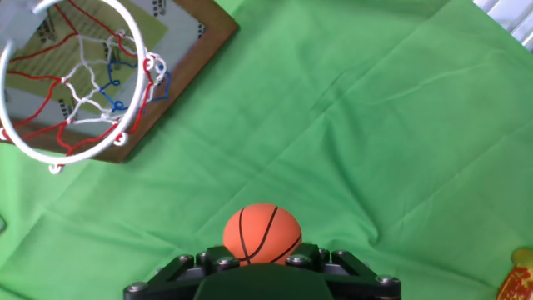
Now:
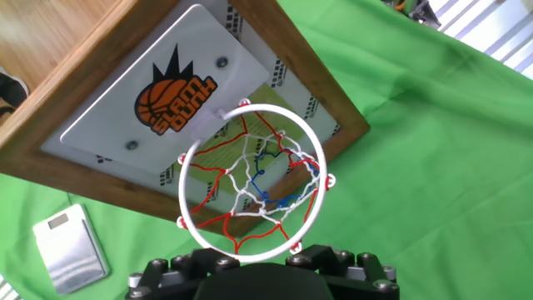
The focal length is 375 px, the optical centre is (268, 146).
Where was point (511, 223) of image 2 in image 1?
[384, 99]
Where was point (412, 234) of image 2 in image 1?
[295, 128]
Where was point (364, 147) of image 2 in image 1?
[236, 46]
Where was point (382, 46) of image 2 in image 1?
out of view
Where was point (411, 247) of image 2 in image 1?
[296, 141]
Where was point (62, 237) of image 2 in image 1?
out of view
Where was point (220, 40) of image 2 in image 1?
out of view
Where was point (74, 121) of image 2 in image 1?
out of view
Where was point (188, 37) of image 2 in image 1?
out of view
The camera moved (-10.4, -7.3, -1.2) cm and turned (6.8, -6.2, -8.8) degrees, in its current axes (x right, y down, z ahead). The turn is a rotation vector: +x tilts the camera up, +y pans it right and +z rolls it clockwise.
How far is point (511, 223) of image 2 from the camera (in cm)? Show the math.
In image 1: (384, 99)
Lens distortion: small
Without the rotation = (384, 99) rotated by (-6.8, 6.2, 8.8) degrees = (432, 165)
Parallax in x = 432 - 511 = -79 px
Pixels from centre = 432 - 268 = 164 px
Depth = (focal length · move right - pixels from centre · move ahead) / parallax = (375 · (-10.4) - 164 · (-1.2)) / (-79) = (-3900 - (-196.8)) / (-79) = -3703.2 / (-79) = 46.9 cm
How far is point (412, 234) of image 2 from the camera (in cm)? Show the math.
In image 1: (295, 128)
Lens distortion: small
Without the rotation = (295, 128) rotated by (-6.8, 6.2, 8.8) degrees = (335, 180)
Parallax in x = 335 - 412 = -77 px
Pixels from centre = 335 - 268 = 67 px
Depth = (focal length · move right - pixels from centre · move ahead) / parallax = (375 · (-10.4) - 67 · (-1.2)) / (-77) = (-3900 - (-80.4)) / (-77) = -3819.6 / (-77) = 49.6 cm
